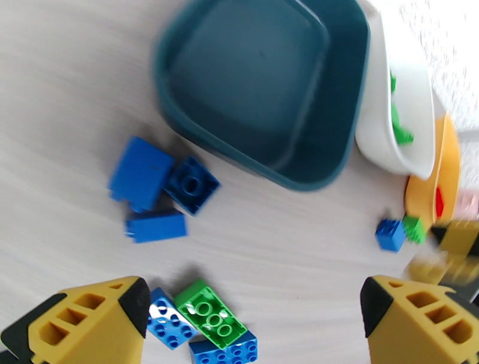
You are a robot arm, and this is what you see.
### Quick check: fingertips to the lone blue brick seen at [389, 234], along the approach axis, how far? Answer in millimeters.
Approximately 172mm.

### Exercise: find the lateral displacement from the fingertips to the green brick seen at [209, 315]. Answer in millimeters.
Close to 32mm to the left.

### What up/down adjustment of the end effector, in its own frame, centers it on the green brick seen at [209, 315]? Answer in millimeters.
It's 98mm down in the gripper's frame.

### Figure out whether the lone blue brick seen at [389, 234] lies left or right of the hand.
I'd say right.

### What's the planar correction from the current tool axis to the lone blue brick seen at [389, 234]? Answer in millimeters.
You'd move 198mm to the right and 125mm down.

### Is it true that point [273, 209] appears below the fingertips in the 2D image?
No.

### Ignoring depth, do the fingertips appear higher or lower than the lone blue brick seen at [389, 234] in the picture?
In the picture, the fingertips appear lower than the lone blue brick seen at [389, 234].

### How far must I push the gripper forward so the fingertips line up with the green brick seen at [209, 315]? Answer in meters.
Approx. 0.051m.

